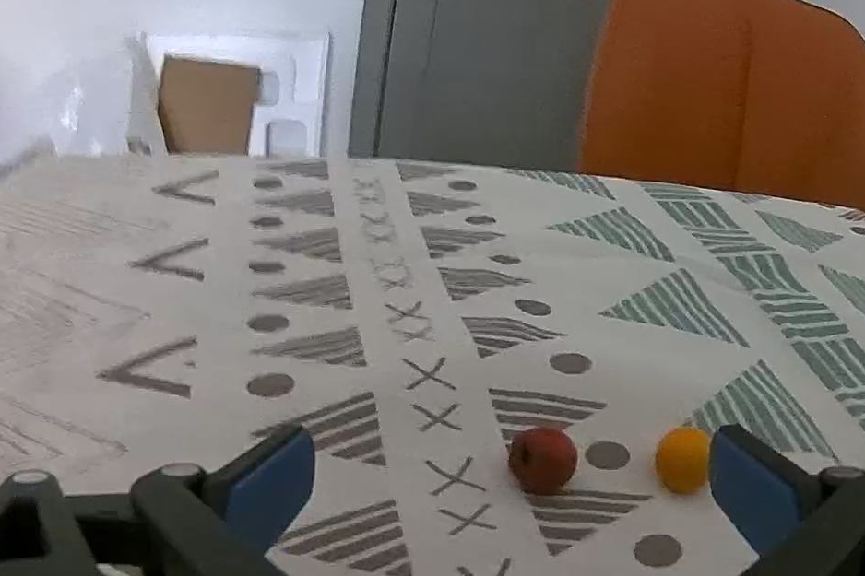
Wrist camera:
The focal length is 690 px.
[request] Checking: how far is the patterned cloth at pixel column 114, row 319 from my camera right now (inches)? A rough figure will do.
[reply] The patterned cloth at pixel column 114, row 319 is at a depth of 11 inches.
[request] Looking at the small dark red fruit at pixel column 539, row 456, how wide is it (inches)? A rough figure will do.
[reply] A gripper closing on the small dark red fruit at pixel column 539, row 456 needs an opening of about 1 inch.
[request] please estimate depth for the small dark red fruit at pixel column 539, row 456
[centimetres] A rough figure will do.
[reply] The depth of the small dark red fruit at pixel column 539, row 456 is 24 centimetres.
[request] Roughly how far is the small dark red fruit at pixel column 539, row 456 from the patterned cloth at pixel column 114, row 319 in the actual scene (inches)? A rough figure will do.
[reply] Going straight from the small dark red fruit at pixel column 539, row 456 to the patterned cloth at pixel column 114, row 319 covers 8 inches.
